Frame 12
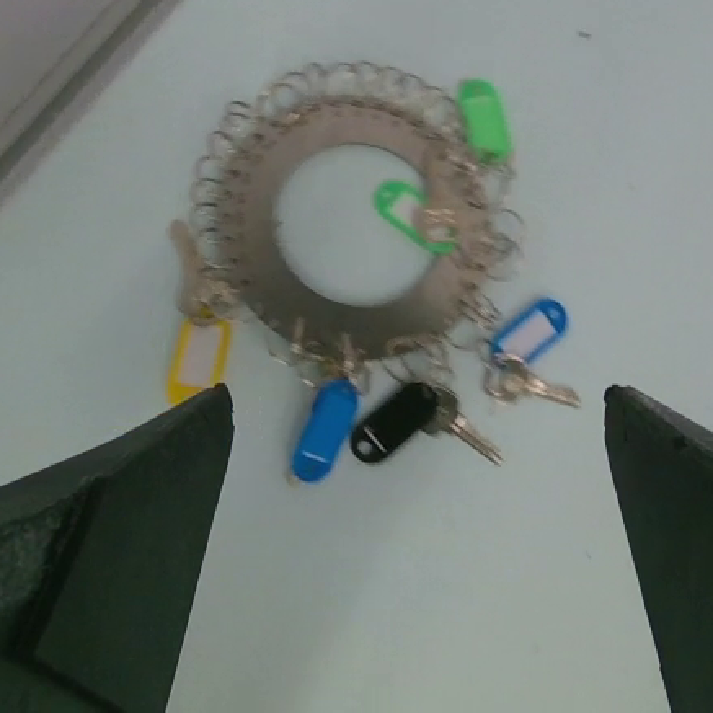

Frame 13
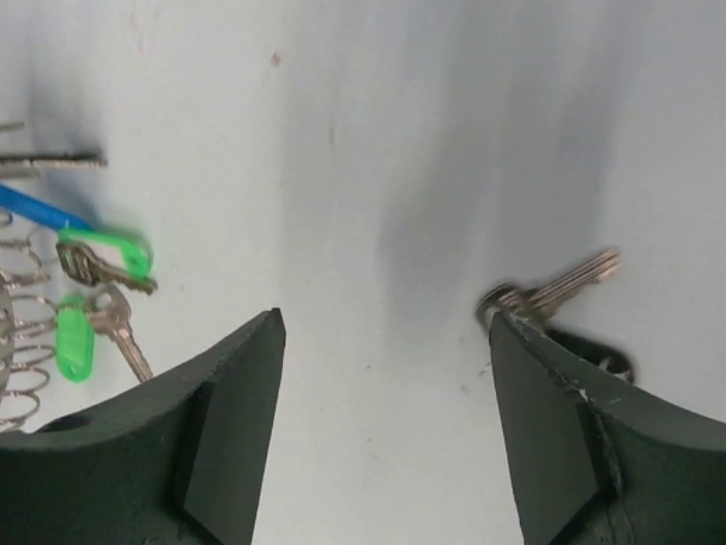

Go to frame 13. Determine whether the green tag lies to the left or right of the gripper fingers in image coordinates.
left
